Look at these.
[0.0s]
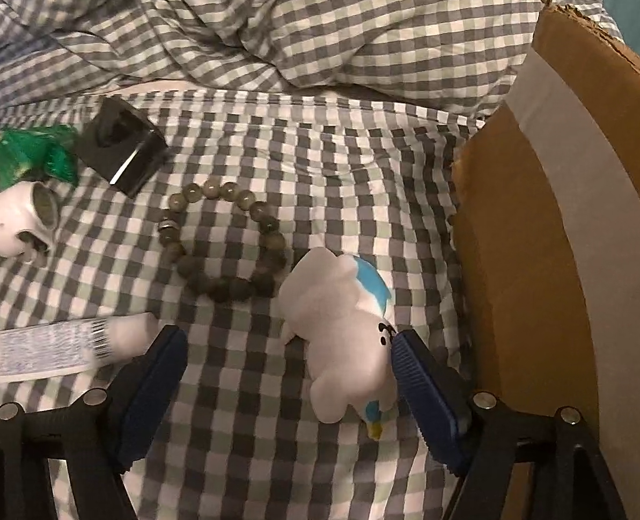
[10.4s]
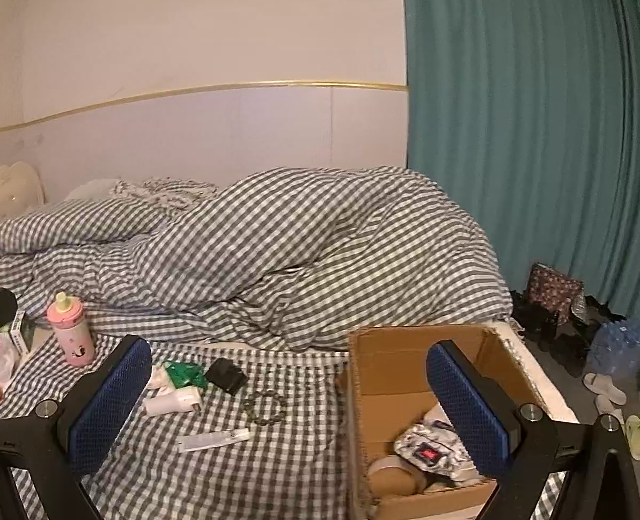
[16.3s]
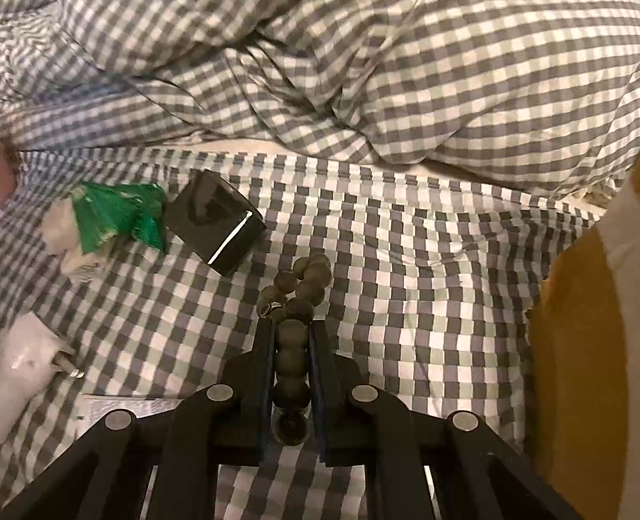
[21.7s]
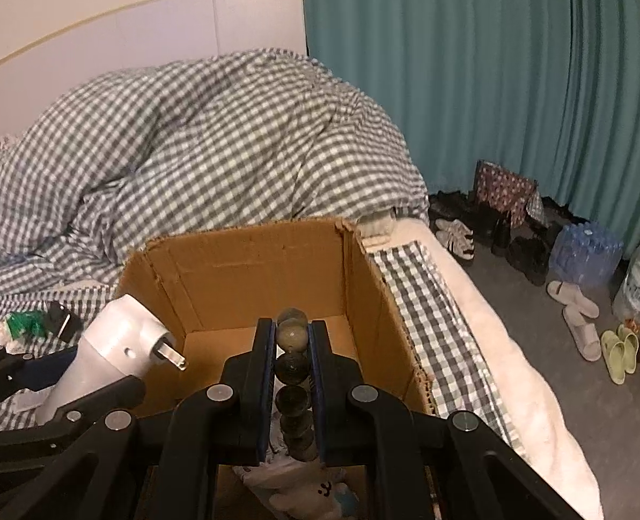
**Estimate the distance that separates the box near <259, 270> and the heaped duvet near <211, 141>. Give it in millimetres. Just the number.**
221

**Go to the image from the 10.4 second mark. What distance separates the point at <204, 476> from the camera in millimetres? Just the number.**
377

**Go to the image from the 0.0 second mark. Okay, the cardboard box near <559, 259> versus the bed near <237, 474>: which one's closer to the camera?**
cardboard box

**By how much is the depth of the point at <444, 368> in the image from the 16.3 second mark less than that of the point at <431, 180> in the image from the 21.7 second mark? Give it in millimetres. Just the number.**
1475

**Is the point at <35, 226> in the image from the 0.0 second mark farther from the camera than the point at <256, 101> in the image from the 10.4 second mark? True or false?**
False

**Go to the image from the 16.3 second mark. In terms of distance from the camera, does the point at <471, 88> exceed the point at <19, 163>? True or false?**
False

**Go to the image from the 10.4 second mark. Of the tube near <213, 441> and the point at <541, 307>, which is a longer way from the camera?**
point at <541, 307>

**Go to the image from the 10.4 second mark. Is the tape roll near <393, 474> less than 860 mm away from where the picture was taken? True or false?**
True

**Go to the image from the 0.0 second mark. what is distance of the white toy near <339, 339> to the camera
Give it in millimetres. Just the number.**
117

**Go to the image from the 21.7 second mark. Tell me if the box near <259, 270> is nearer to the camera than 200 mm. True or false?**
False

